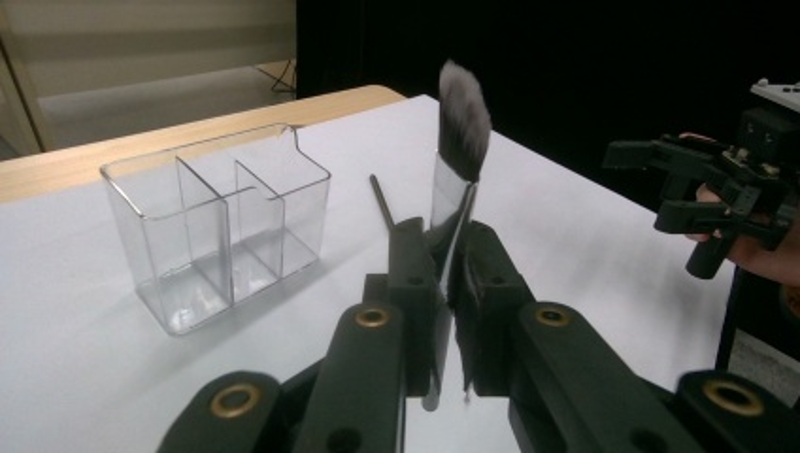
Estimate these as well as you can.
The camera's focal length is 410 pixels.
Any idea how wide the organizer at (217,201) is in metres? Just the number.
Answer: 0.132
